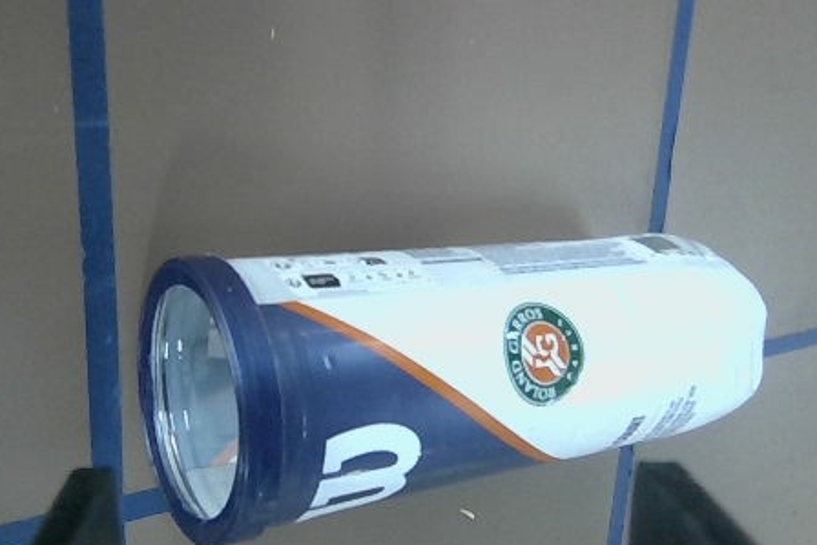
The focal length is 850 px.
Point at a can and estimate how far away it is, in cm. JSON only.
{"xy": [316, 385], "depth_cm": 20.9}
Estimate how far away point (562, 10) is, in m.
0.31
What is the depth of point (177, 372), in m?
0.25
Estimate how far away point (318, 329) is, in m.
0.22
